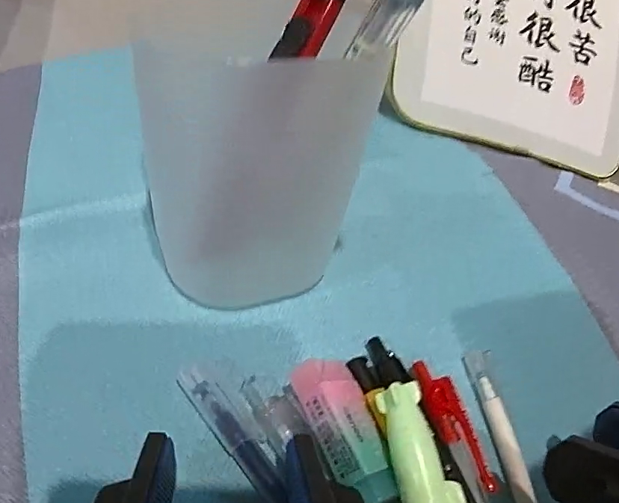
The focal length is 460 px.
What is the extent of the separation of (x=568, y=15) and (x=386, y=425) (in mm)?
295

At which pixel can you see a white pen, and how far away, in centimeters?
[510, 442], 13.7 centimeters

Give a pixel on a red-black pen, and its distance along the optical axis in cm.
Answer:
(316, 9), 13.5 cm

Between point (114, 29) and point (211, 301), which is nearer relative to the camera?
point (211, 301)

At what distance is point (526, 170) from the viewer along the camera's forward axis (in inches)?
10.75

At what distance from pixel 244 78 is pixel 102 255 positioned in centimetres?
10.6

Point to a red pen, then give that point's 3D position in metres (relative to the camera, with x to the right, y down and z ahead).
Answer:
[450,428], at (0.047, 0.054, 0.135)

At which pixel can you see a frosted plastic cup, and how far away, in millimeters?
(250, 165), 118 millimeters

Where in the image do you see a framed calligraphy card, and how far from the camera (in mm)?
(525, 9), 246 mm

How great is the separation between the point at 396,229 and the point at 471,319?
0.054 meters

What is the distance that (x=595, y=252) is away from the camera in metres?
0.234

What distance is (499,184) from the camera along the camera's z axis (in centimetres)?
25.4

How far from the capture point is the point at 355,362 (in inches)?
5.96

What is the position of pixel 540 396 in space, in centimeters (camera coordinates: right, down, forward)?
(9.5, 5.3, 16.1)

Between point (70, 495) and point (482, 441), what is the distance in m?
0.137

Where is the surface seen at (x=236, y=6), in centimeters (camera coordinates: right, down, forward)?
(-2.0, -8.2, 13.5)

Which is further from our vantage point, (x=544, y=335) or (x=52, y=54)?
(x=52, y=54)

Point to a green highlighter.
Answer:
[422,472]

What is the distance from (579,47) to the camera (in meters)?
0.256

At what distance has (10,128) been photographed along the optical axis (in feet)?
0.735

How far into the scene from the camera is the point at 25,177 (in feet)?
0.639

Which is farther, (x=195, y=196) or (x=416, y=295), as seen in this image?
(x=416, y=295)

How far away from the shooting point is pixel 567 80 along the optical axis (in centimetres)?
26.4
